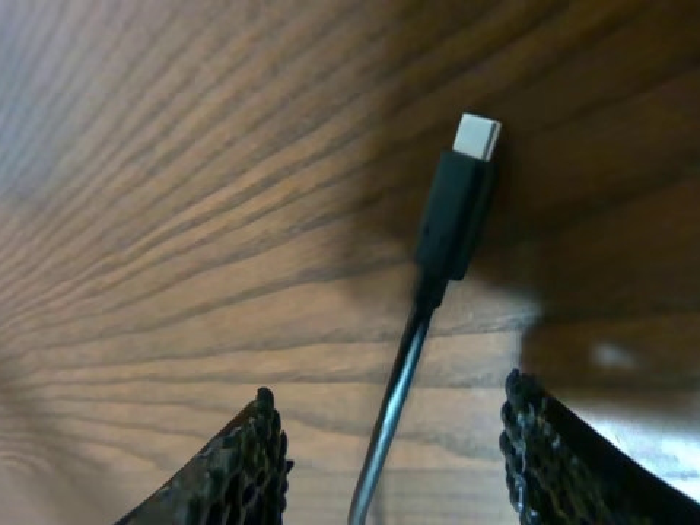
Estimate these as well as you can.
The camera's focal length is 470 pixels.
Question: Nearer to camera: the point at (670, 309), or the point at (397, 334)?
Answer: Between the point at (670, 309) and the point at (397, 334), the lens is nearest to the point at (670, 309).

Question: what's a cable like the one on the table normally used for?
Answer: it's normally used to charge devices or transfer data between them.

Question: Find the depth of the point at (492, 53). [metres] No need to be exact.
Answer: The depth of the point at (492, 53) is 0.08m.

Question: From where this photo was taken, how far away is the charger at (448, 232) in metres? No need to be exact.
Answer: The charger at (448, 232) is at a depth of 0.08m.

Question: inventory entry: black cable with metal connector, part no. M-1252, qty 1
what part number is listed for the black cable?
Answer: the part number listed for the black cable is M-1252.

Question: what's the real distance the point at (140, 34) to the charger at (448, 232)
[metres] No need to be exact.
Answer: The actual distance between the point at (140, 34) and the charger at (448, 232) is close to 0.10m.

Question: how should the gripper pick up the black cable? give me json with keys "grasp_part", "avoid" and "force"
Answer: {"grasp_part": "the black plastic housing behind the metal tip", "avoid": "squeezing the metal tip or bending the cord sharply", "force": "gentle"}

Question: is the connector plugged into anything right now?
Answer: no, it's unplugged

